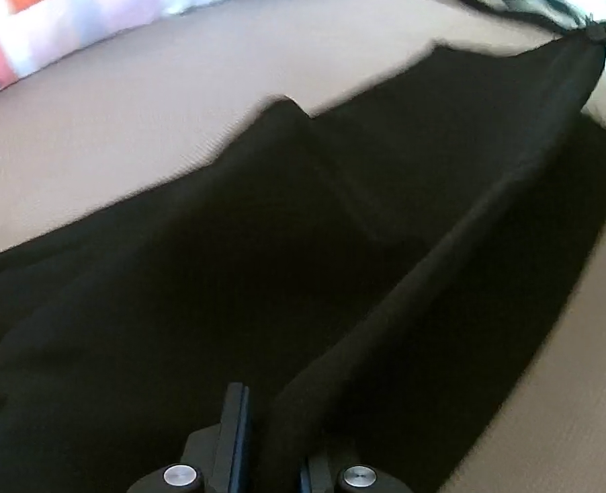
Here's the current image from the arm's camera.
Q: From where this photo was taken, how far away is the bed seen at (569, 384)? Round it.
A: 15cm.
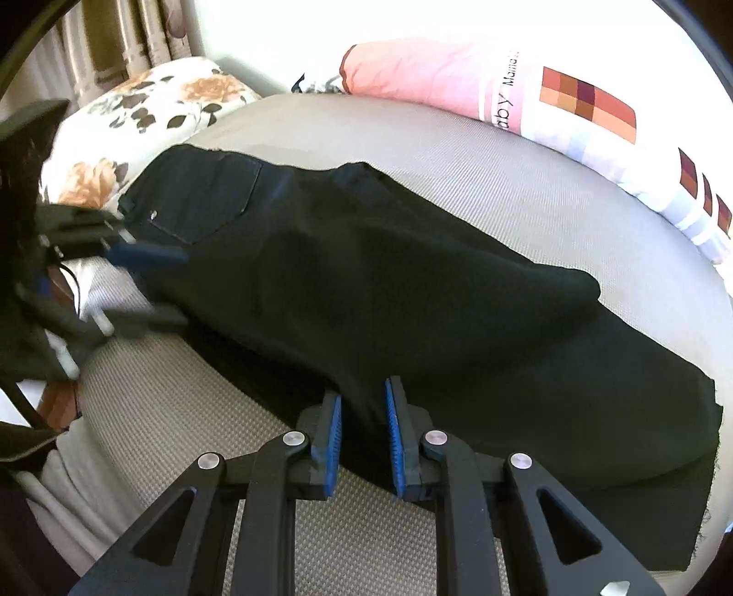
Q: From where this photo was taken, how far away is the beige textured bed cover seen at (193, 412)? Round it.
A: 16cm.
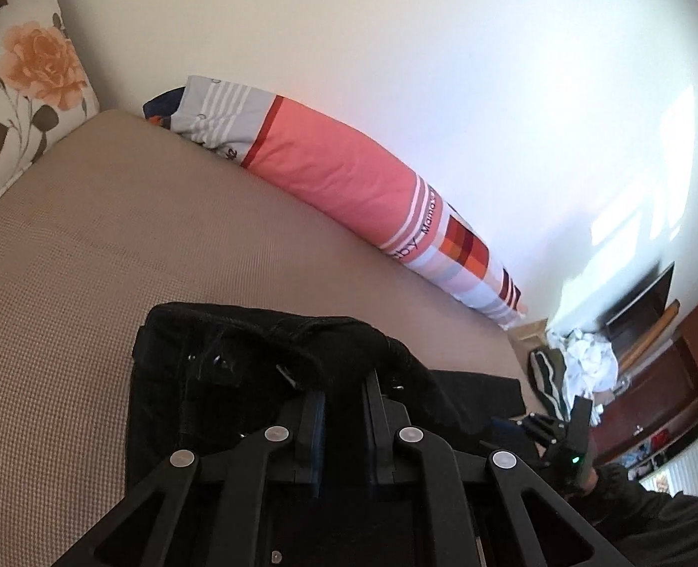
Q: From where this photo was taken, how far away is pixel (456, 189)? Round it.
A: 64cm.
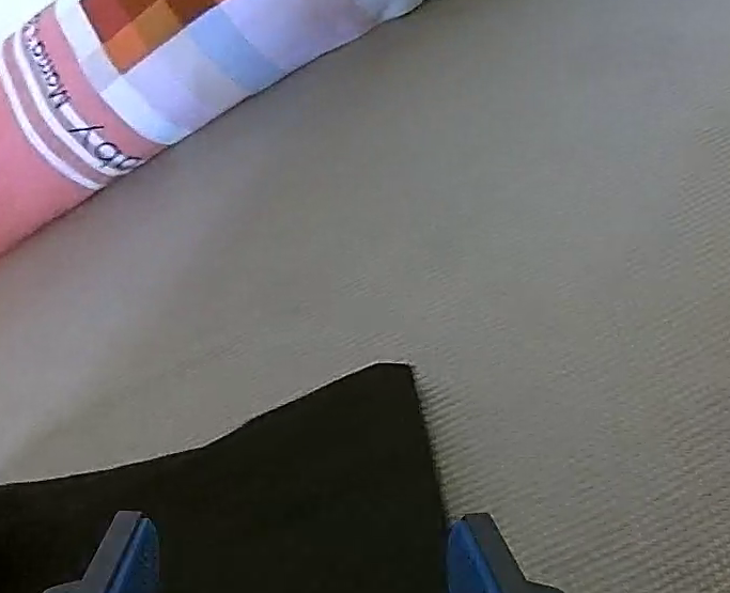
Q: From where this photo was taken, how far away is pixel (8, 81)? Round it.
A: 47cm.
